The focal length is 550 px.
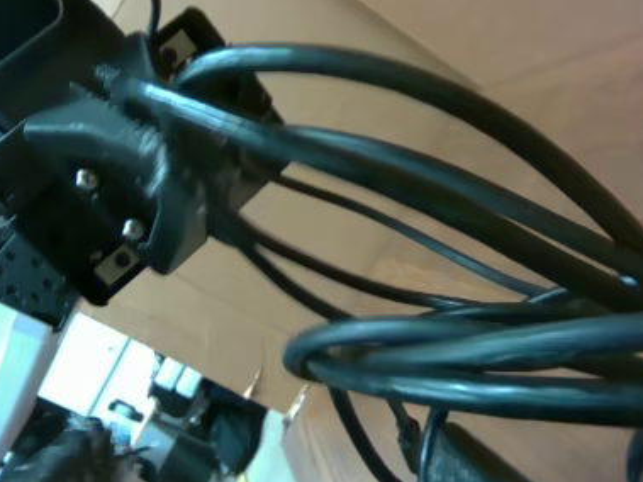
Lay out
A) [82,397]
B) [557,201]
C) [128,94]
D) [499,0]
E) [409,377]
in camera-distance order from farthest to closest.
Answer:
[82,397], [499,0], [557,201], [128,94], [409,377]

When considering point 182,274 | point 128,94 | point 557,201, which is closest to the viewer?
point 128,94

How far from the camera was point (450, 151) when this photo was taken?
3.501 ft

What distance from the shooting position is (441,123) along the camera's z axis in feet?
3.739

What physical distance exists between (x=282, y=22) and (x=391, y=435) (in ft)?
2.496

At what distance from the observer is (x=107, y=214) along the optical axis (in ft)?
0.574

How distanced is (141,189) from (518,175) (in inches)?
29.17

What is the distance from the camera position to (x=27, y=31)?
168mm

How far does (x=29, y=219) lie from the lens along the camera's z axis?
0.586ft

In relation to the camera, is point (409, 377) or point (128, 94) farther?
point (128, 94)

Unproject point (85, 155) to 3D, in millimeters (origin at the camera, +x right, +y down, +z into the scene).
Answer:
(-66, -24, 150)

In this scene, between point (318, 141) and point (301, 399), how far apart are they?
1071mm

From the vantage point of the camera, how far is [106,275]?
193 millimetres

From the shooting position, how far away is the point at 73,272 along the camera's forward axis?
19.0 cm

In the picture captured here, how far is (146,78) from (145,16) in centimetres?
97.8

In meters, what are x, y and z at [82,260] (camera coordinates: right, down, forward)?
(-0.085, 0.007, 0.190)

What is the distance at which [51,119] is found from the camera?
155 millimetres

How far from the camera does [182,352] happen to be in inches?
41.50

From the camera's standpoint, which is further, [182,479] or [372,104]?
[182,479]

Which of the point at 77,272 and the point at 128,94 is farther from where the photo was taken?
the point at 77,272

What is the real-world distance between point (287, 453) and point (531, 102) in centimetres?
75.1

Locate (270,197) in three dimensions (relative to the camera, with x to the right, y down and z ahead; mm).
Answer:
(-101, -84, 1076)

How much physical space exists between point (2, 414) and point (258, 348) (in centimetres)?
73.4
